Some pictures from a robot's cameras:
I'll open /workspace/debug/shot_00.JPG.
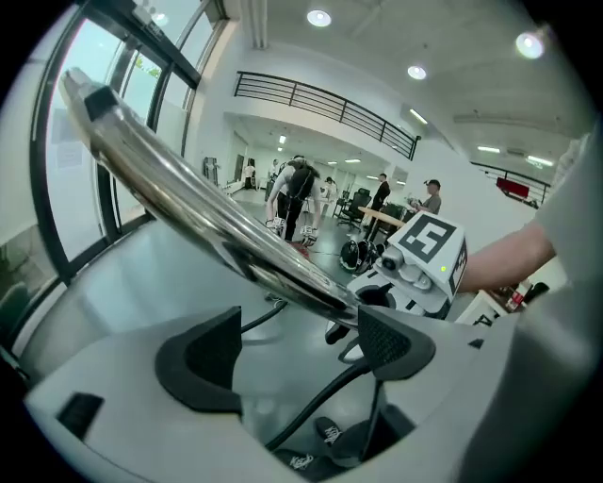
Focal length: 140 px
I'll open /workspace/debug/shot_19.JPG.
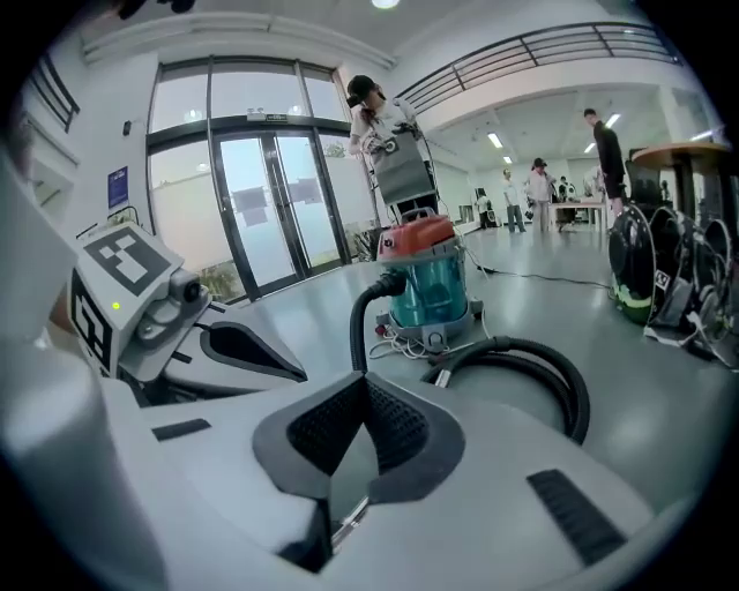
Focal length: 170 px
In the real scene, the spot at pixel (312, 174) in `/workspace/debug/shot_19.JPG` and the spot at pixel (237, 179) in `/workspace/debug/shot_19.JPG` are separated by 1.16 m, point to point.
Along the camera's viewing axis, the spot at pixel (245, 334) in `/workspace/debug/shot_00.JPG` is 0.82 m out.
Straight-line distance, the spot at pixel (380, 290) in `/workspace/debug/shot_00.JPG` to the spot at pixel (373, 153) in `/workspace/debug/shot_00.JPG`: 5.08 m.
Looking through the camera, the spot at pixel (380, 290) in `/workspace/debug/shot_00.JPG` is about 0.17 m away.
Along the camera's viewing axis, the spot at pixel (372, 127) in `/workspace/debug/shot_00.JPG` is 3.57 m out.
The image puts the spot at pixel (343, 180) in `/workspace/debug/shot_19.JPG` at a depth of 2.84 m.
